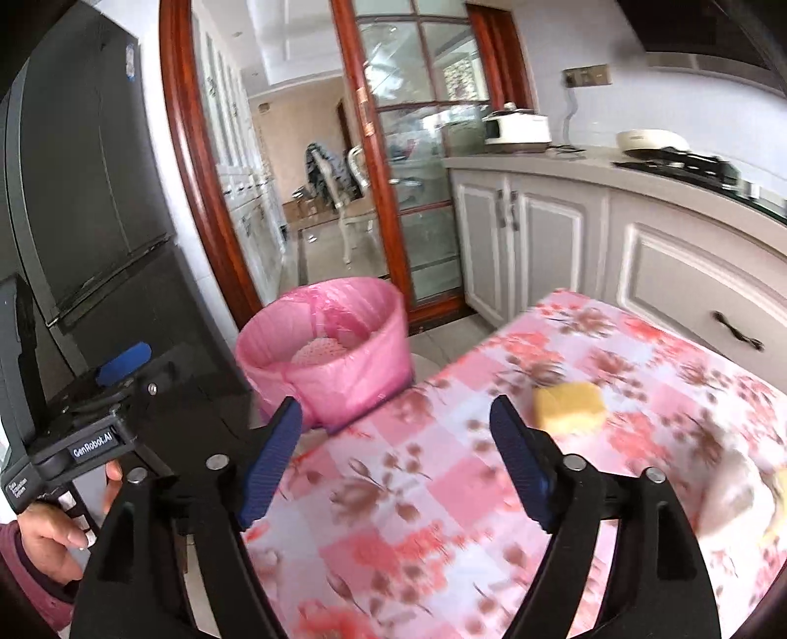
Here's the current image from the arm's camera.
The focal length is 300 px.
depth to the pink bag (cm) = 50.6
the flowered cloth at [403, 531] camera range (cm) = 20.5
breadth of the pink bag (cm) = 19.8
